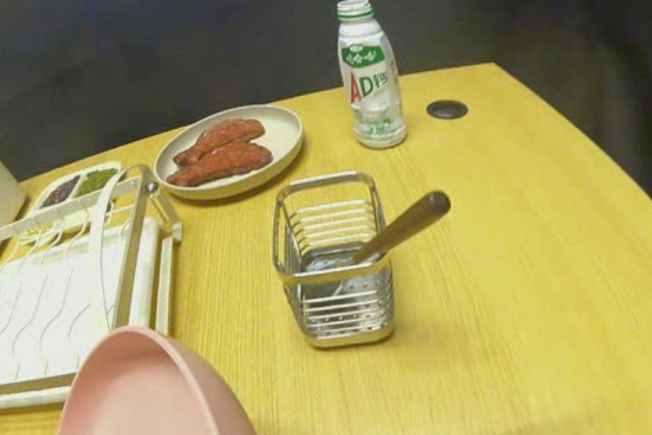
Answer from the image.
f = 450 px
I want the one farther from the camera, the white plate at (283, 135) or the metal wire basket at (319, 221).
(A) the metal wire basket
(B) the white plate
(B)
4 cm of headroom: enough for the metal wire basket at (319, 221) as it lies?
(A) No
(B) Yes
(A)
